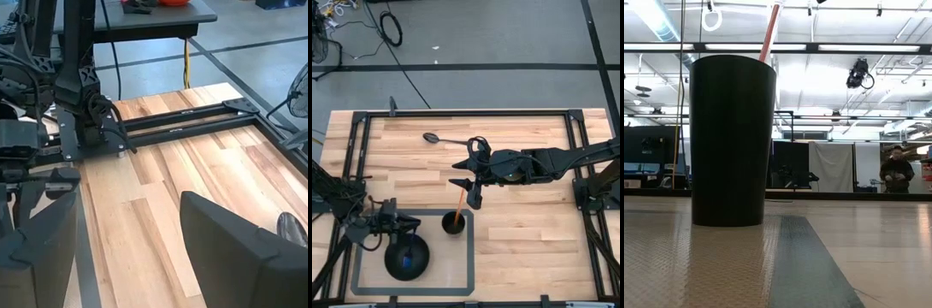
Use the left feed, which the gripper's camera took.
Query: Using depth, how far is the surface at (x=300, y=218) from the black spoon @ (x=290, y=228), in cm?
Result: I get 6.0 cm.
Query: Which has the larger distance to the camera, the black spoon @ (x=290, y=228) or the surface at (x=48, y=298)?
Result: My answer is the black spoon @ (x=290, y=228).
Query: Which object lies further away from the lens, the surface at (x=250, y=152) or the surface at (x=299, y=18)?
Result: The more distant is the surface at (x=299, y=18).
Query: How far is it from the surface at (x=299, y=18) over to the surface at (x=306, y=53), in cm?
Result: I'd say 92.4 cm.
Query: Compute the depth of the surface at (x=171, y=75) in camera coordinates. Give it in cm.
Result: Roughly 258.1 cm from the viewpoint.
